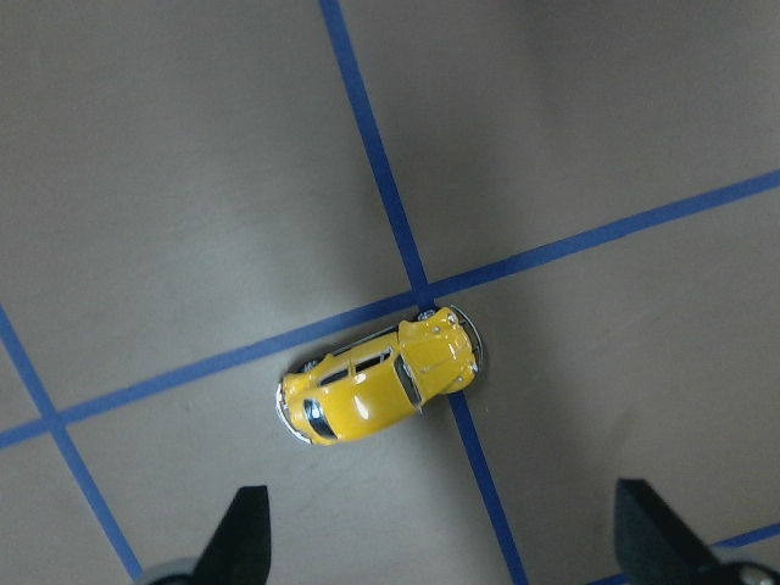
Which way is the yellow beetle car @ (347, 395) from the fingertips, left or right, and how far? Estimate: 3.8 centimeters to the left.
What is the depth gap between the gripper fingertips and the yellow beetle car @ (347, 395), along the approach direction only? 14.7 centimeters forward.
